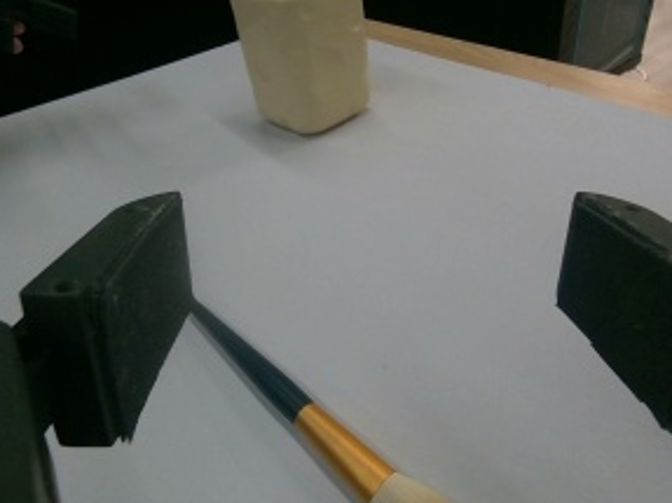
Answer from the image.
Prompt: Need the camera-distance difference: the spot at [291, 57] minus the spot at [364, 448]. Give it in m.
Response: approx. 0.181m

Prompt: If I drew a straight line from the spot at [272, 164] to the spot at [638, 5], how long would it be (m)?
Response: approx. 2.095m

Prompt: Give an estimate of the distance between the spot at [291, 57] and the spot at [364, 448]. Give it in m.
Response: approx. 0.288m

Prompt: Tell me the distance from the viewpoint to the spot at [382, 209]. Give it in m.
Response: approx. 0.330m

